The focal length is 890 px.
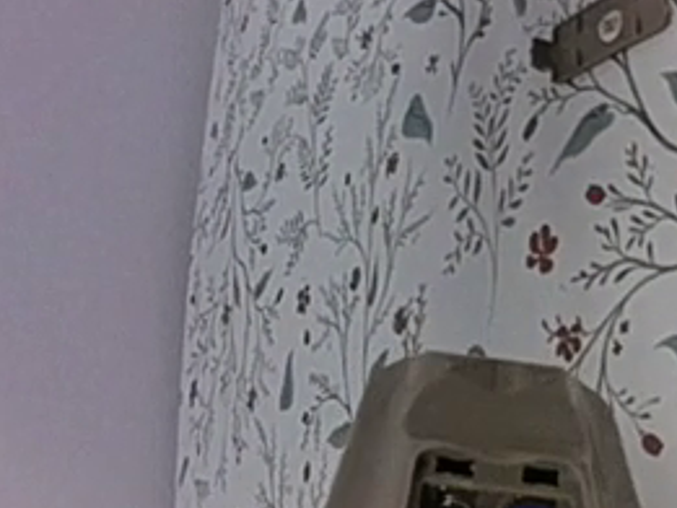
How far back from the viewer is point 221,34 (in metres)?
0.776

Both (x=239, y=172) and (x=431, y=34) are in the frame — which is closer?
(x=431, y=34)

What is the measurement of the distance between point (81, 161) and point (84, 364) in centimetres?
17.0

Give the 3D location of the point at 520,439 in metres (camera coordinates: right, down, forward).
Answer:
(0.028, 0.029, 0.133)

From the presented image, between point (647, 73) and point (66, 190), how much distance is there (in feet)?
1.773

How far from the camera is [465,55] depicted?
0.360 m

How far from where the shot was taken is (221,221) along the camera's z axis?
25.13 inches

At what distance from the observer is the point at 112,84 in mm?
751

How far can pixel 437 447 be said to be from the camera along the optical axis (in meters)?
0.129

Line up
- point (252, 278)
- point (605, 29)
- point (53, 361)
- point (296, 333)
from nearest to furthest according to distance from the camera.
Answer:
point (605, 29), point (296, 333), point (252, 278), point (53, 361)

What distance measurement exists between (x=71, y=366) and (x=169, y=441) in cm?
9.3

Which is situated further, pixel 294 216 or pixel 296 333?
pixel 294 216

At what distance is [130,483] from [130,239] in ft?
0.637

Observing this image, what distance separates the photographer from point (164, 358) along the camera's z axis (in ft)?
2.227

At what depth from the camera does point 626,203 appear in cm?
25.2

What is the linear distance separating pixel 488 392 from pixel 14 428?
1.753 feet

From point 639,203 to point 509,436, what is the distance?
13.6cm

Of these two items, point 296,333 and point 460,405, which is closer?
point 460,405

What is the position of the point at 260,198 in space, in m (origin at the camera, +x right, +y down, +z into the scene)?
(-0.050, -0.036, 0.567)

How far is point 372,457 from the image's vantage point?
130mm

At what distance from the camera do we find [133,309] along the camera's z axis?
0.683 metres

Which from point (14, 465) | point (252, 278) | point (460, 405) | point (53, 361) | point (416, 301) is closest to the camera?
point (460, 405)

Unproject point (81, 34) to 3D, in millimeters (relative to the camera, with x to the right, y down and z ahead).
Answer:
(-232, -193, 755)
